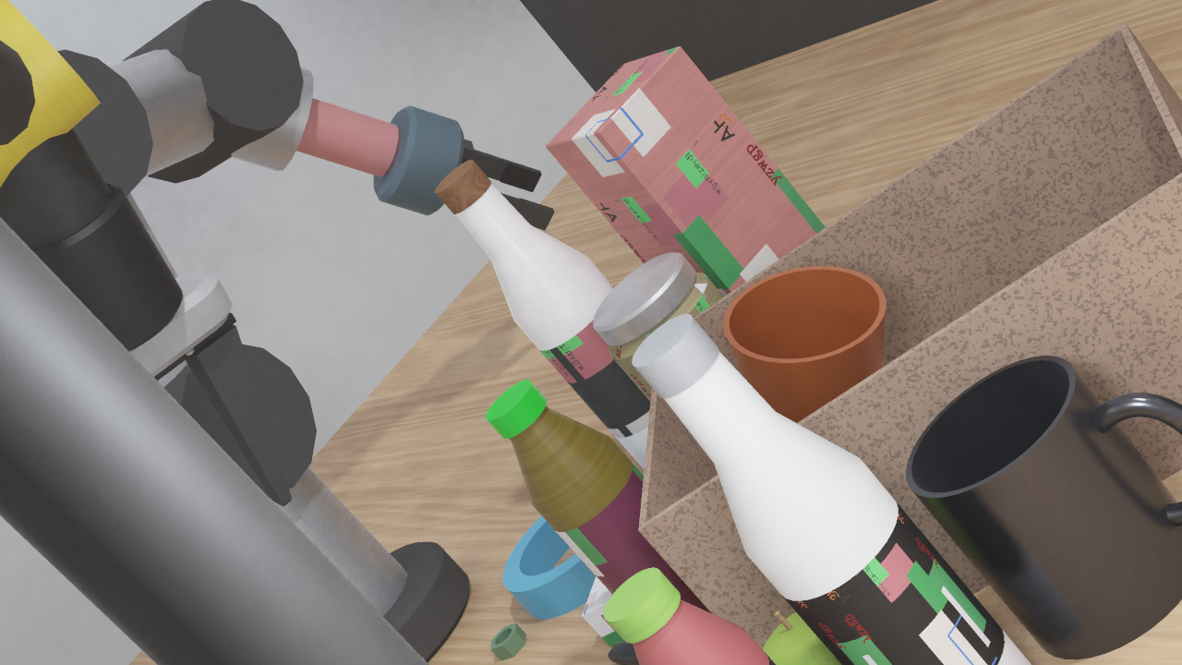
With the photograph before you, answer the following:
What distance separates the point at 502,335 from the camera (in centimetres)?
184.2

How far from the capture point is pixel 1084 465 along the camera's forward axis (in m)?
0.90

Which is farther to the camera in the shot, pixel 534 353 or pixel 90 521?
pixel 534 353

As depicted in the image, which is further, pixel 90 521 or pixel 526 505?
pixel 526 505

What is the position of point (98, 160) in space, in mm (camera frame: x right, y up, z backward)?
(-301, 105, -1347)

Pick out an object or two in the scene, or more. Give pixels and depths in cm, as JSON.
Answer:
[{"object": "nut", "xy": [508, 642], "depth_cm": 132.1}, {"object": "cup", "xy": [807, 329], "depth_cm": 110.4}]

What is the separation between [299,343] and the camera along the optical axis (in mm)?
3559

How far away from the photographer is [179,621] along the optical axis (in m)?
0.60

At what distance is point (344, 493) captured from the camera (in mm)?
1795

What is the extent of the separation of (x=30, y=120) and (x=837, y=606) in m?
0.46

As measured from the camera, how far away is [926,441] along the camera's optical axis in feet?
3.15

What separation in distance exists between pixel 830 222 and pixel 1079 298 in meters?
0.58

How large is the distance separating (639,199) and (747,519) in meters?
0.43

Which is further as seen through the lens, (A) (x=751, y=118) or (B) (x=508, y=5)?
(B) (x=508, y=5)

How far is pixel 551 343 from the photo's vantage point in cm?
133.4

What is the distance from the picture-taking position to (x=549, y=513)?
1.13 meters

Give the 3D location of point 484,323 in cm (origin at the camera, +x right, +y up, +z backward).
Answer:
(-9.2, 0.8, -190.5)

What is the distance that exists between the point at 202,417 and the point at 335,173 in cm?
227.6
